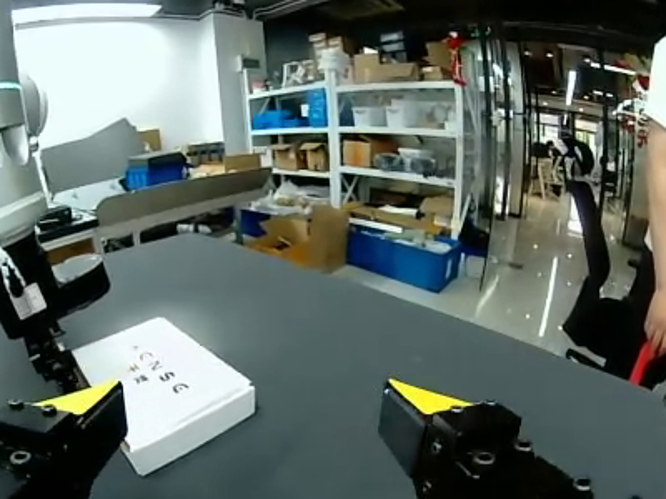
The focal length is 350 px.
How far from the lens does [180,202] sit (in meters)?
2.003

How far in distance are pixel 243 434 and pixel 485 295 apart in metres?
2.277

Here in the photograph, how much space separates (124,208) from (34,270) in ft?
5.629

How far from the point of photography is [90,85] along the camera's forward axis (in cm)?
252.4

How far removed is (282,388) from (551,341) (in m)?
1.932

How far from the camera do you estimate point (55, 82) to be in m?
2.227

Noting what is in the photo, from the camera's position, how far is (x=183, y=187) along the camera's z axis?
196.6 centimetres

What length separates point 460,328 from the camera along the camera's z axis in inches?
19.57

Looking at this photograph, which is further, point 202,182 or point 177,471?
point 202,182

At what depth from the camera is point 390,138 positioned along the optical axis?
296.5 cm

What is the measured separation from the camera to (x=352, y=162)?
3.011m

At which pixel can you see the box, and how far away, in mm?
(165,391), 293 mm

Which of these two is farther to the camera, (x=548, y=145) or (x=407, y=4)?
(x=548, y=145)

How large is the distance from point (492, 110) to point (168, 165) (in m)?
2.261

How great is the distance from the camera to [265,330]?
1.589 ft

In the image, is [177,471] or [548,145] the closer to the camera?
[177,471]

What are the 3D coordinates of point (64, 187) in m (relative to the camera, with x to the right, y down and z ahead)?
(-2.222, -0.575, 2.287)

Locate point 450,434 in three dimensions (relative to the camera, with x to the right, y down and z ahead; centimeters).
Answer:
(2.8, 4.0, 6.8)
